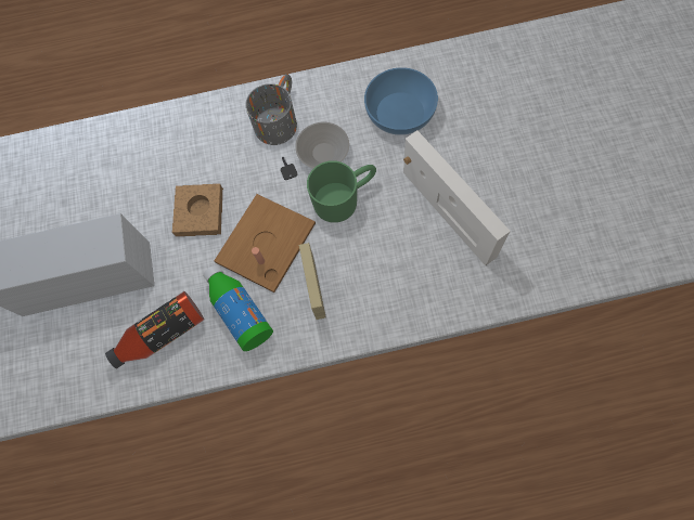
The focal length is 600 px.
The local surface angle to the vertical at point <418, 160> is 1°.
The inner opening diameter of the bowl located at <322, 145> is 88mm.
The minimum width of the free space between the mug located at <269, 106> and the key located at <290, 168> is 27mm.
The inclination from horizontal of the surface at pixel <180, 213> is 0°.
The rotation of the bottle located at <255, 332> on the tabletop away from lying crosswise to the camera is 54°.
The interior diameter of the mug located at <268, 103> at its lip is 75mm.
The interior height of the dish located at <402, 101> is 42mm.
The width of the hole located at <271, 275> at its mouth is 22mm.
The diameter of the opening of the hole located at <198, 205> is 39mm.
